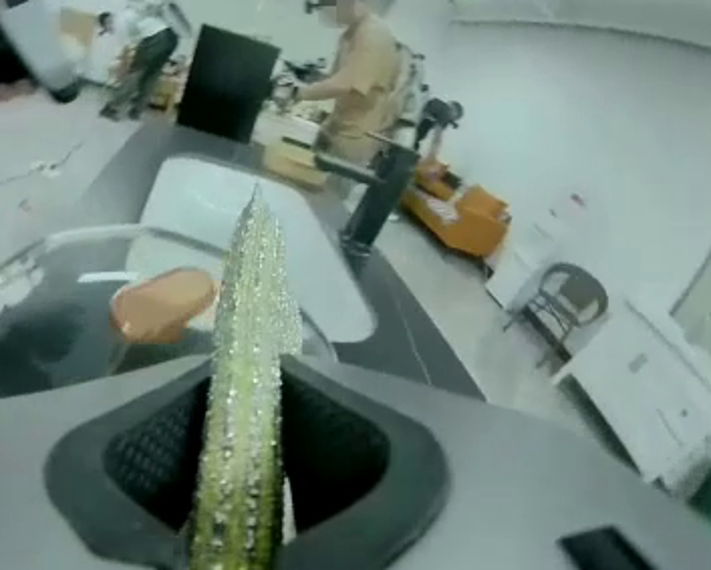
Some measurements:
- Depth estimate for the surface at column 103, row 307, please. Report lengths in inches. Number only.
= 7.6
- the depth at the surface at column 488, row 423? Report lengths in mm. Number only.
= 68
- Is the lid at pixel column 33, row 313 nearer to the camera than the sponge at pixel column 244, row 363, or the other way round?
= sponge
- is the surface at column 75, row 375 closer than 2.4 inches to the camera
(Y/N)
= N
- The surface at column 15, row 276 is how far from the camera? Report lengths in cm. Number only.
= 14.7
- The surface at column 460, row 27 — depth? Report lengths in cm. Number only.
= 351.9
